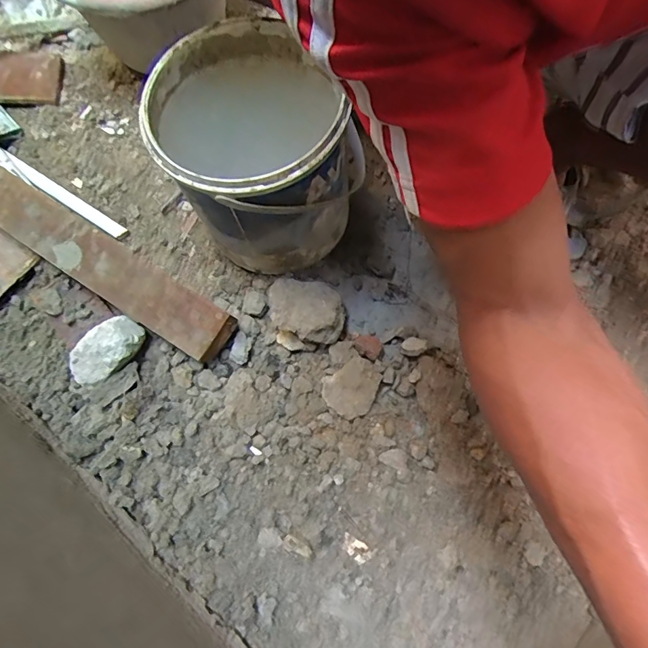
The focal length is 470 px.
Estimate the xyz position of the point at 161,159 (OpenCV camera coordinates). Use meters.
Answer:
(-0.133, -0.135, 0.382)

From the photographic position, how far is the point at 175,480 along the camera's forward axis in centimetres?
47.5

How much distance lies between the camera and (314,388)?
0.510 meters

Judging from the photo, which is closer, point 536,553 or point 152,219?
point 536,553

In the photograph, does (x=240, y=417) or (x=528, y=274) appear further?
(x=240, y=417)

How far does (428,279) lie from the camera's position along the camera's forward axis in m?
0.557

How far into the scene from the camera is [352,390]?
0.494 meters

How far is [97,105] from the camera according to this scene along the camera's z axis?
0.604 meters

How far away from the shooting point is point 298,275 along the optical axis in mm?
542

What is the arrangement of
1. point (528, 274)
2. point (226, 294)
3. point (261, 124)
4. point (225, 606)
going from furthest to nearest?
point (226, 294), point (261, 124), point (225, 606), point (528, 274)

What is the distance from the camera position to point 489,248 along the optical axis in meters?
0.241

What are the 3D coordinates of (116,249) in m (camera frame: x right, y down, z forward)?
(-0.224, -0.080, 0.505)

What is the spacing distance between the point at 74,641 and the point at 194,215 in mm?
430

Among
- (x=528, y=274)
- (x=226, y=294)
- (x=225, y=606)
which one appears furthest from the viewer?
(x=226, y=294)

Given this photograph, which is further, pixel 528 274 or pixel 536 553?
pixel 536 553

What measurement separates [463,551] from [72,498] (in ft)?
1.241

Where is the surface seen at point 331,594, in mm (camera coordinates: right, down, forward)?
(8, 268, 462)

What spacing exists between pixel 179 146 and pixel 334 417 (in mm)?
313

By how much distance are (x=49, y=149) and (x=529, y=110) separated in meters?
0.588

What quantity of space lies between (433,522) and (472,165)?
37.8 cm

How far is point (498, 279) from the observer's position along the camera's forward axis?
0.252m

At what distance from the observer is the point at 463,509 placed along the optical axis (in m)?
0.479

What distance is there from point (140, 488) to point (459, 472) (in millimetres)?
328
